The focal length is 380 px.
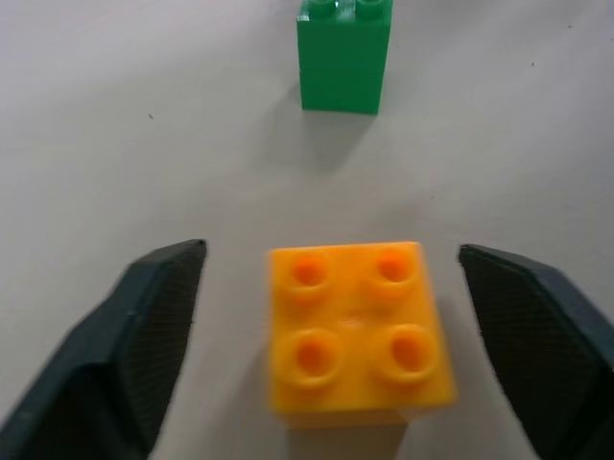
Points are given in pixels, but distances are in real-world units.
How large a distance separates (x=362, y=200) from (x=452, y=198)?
0.030 meters

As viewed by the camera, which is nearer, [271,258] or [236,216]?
[271,258]

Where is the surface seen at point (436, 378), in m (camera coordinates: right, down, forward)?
(0.026, 0.029, 0.075)

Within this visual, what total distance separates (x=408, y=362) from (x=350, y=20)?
0.110m

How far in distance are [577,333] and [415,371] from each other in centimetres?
2.9

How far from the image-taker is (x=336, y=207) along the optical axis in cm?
13.2

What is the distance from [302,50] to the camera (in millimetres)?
137

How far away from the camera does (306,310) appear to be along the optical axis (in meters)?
0.084

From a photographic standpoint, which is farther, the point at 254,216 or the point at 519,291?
the point at 254,216

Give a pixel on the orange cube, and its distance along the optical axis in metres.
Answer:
[354,332], 0.081 metres

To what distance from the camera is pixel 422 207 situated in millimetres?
128

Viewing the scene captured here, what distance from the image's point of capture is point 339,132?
0.498ft

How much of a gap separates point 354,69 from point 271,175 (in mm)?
50

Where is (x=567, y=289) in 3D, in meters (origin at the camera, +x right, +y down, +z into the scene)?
(0.048, 0.011, 0.069)

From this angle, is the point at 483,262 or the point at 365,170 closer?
the point at 483,262

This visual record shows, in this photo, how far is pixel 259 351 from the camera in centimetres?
10.2

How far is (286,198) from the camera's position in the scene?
13.7 centimetres

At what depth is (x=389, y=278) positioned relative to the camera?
0.089m
